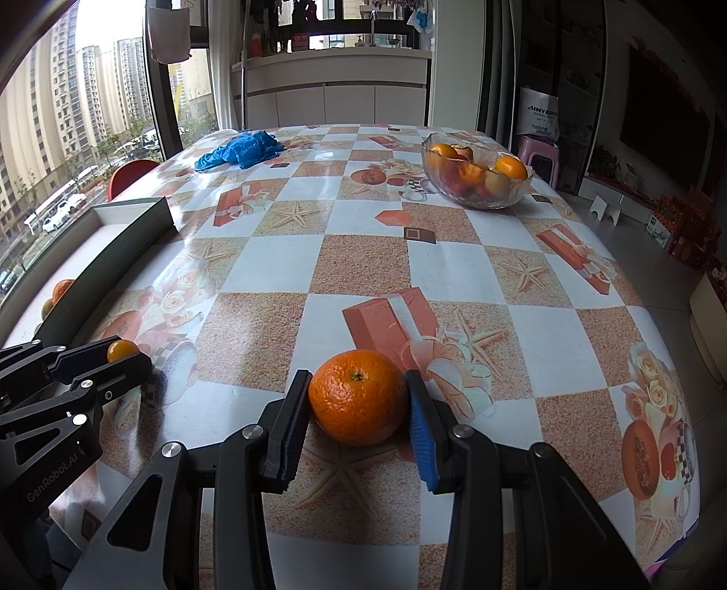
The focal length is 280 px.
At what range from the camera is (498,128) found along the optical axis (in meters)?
1.147

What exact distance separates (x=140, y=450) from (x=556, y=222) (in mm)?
391

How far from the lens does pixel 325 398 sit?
0.094 m

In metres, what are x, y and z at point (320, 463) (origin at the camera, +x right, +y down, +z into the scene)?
(-0.015, 0.063, 0.102)

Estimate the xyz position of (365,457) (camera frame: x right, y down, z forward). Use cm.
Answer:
(0.3, 6.1, 10.4)

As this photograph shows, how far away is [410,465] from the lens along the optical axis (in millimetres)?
101

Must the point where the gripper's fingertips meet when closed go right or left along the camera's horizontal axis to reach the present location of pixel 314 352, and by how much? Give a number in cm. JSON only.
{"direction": "left", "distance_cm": 2.3}

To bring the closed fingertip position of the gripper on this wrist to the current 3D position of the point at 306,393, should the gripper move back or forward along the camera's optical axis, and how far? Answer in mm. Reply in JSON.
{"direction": "back", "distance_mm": 28}

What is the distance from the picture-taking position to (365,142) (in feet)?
1.378

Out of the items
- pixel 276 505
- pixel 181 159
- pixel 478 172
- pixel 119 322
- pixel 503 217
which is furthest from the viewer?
pixel 181 159

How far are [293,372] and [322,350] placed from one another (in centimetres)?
1.9

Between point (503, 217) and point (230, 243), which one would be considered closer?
point (230, 243)

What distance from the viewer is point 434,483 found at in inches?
2.42

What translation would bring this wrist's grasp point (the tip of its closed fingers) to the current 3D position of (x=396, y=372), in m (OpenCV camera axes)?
(0.014, -0.013, -0.027)

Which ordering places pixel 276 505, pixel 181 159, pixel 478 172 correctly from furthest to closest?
pixel 181 159 → pixel 478 172 → pixel 276 505

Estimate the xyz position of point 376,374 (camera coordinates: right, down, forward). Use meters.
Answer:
(0.007, 0.023, 0.096)

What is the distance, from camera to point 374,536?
0.080 metres

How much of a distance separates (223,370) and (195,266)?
10.5 cm

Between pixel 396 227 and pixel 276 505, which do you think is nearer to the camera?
pixel 276 505

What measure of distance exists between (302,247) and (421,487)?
17.4 centimetres

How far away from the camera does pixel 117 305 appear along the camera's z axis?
0.166m

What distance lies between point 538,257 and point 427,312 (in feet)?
0.422

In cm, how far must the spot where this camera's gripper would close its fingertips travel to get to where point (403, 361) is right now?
2.6

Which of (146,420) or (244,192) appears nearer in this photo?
(146,420)

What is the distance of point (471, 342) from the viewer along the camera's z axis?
143 mm

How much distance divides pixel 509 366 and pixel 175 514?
155 millimetres

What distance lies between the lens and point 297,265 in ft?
0.615
